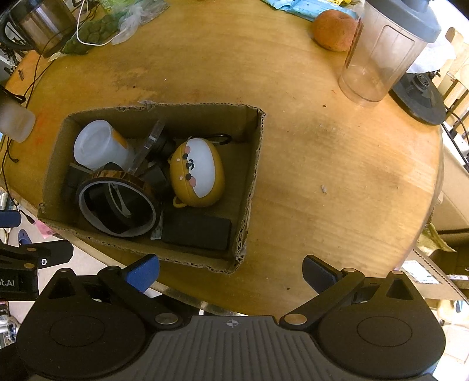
the yellow bear-face case near (196,168) est. width - 5.1 cm
distance between the cardboard box near (184,121) and the yellow bear-face case near (196,168) - 5.6 cm
depth reading for the yellow bear-face case near (196,168) - 19.6 cm
